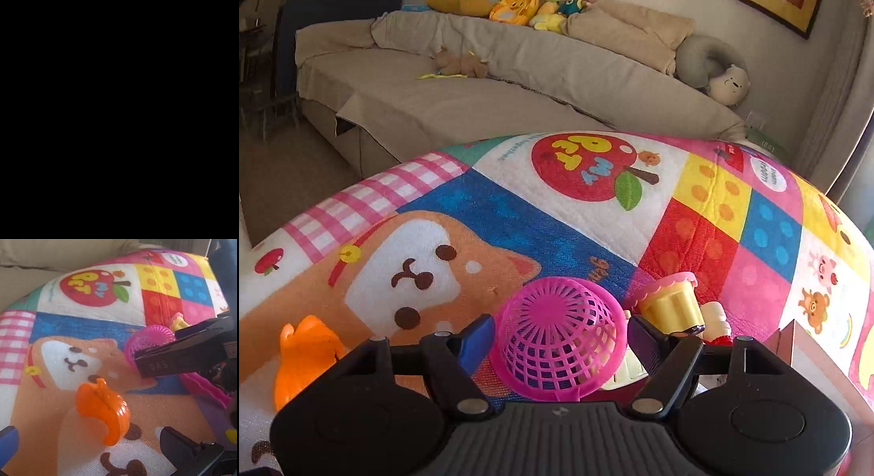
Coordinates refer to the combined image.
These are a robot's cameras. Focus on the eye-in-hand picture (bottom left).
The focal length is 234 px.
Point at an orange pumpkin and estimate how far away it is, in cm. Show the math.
Pixel: (103, 413)
Edges: (82, 383), (125, 435)
Size in pixels = √((125 - 82)² + (435 - 383)²) = 67 px
Real size ≈ 5.6 cm
Distance = focal length × real size / size in pixels = 234 × 5.6 / 67 = 19.6 cm
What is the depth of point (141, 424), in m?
0.21
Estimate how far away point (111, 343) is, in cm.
34.5
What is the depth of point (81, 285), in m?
0.44
